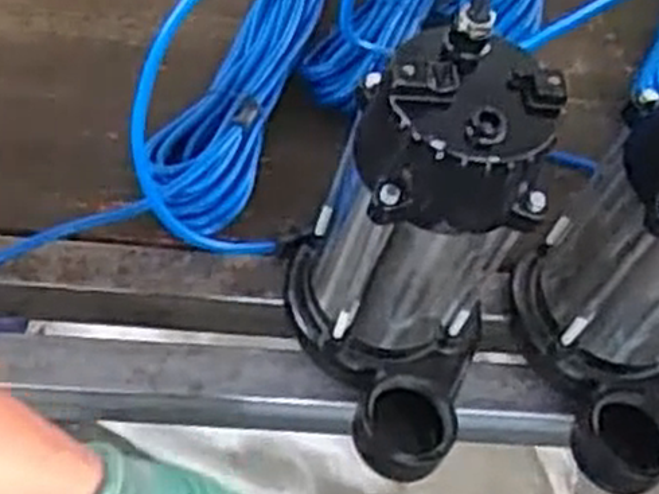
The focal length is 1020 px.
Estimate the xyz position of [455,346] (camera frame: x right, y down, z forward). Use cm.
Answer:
(7.5, 5.9, 66.0)

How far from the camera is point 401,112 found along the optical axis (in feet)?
1.628

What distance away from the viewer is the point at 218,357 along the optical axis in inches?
25.96

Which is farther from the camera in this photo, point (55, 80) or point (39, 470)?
point (55, 80)

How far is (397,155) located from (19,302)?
0.308 m

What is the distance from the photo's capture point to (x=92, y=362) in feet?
2.095

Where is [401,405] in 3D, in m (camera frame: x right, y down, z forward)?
(0.042, 0.096, 0.658)

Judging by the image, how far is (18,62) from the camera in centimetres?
76.5

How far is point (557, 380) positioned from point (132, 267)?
0.283 meters

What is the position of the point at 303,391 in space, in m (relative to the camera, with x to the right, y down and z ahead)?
(-0.018, 0.089, 0.663)

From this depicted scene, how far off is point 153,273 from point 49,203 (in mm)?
91

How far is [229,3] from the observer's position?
814 mm

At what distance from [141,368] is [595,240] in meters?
0.288

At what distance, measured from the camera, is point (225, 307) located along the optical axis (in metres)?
0.699

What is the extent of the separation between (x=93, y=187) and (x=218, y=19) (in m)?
0.193

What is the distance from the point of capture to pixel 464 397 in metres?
0.690

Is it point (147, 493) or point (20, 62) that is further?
point (20, 62)

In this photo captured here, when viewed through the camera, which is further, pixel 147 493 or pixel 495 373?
pixel 495 373

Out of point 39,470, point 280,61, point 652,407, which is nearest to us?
point 39,470

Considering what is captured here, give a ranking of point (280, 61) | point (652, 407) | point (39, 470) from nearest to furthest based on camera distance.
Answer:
point (39, 470)
point (652, 407)
point (280, 61)

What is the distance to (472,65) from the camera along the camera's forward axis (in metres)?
0.527

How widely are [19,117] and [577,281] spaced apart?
0.406m

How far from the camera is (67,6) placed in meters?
0.800
